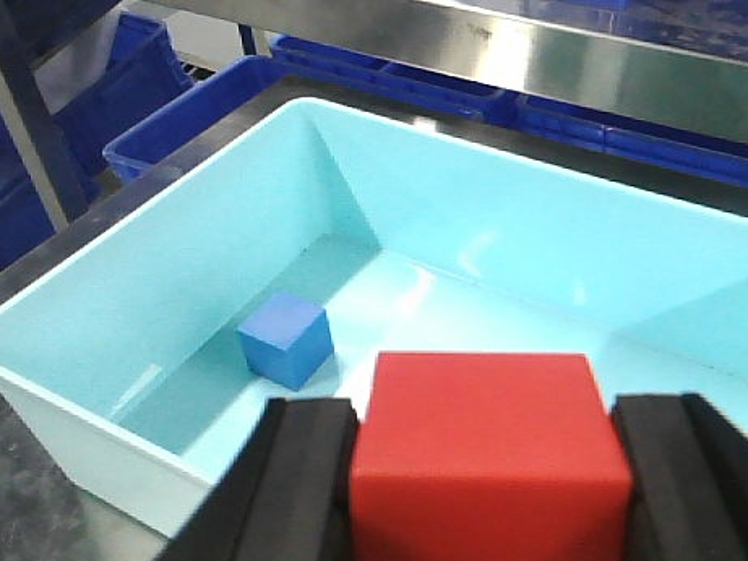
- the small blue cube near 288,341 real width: 5.3 cm
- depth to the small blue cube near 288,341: 41.9 cm
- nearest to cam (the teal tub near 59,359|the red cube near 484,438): the red cube
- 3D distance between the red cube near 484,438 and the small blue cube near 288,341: 33.4 cm
